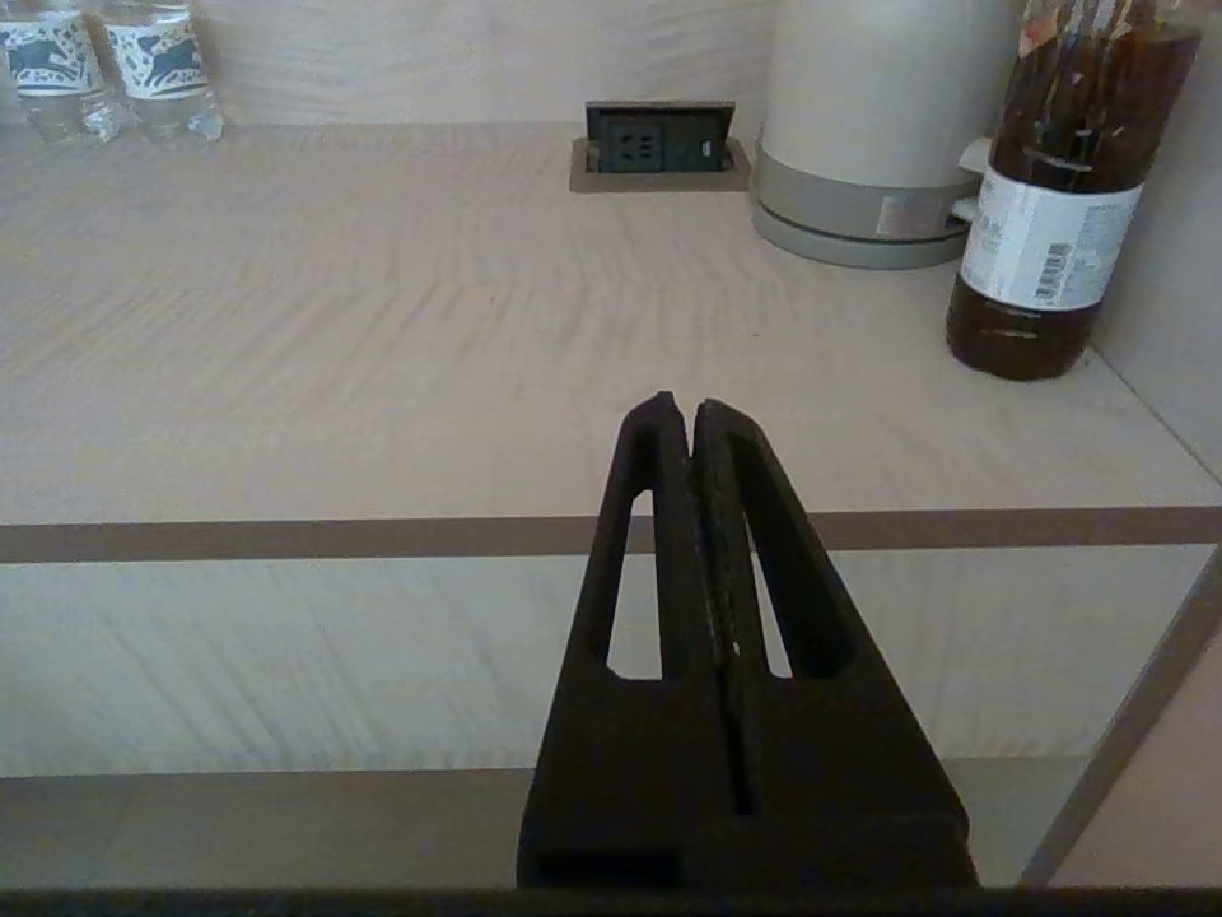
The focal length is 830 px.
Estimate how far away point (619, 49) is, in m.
0.68
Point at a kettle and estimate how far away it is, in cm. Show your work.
Position in the image: (882, 126)
Endpoints: (765, 105), (975, 140)
Apparent span = sqrt((975 - 765)^2 + (140 - 105)^2) = 213 px
Real span ≈ 11.9 cm
Distance from the camera = focal length * real span / apparent span = 830 * 11.9 / 213 = 46.4 cm
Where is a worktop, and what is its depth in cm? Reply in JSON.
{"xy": [322, 333], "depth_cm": 42.3}
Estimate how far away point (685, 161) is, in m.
0.61
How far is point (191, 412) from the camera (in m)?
0.37
